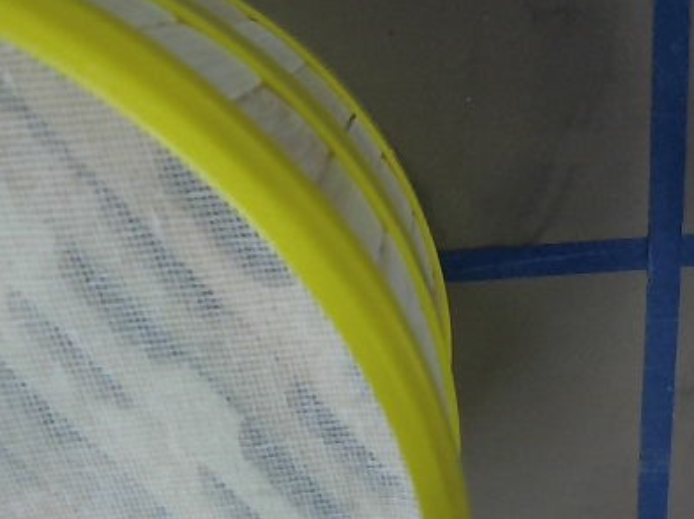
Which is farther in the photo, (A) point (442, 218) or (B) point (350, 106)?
(A) point (442, 218)

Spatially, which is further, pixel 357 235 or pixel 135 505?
pixel 135 505

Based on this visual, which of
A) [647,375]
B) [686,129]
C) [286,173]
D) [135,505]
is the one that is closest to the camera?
[286,173]

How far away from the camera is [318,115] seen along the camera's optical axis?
14.2cm

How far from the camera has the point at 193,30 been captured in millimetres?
132

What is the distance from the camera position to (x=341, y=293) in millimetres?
111

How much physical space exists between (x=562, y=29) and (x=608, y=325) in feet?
0.287

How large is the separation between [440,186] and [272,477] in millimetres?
107

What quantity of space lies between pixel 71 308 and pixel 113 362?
0.013 meters

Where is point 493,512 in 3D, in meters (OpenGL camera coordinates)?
(0.048, -0.084, -0.264)

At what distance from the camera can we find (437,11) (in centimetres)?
21.9

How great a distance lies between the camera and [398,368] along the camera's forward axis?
0.115 meters

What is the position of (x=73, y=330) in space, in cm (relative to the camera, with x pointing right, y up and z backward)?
(-5.1, -1.4, -15.8)

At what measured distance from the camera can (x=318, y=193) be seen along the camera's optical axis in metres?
0.118

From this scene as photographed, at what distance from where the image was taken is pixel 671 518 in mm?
259

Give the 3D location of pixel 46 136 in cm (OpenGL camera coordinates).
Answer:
(-4.9, 2.0, -14.0)

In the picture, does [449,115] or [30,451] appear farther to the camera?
[449,115]

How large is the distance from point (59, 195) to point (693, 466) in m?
0.209

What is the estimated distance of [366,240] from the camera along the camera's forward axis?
12.4 cm

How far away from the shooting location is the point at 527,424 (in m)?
0.253

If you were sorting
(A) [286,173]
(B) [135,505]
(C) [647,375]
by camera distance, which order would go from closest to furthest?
(A) [286,173] < (B) [135,505] < (C) [647,375]

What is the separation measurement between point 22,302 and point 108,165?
0.036 m

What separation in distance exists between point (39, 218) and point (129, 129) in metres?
0.027
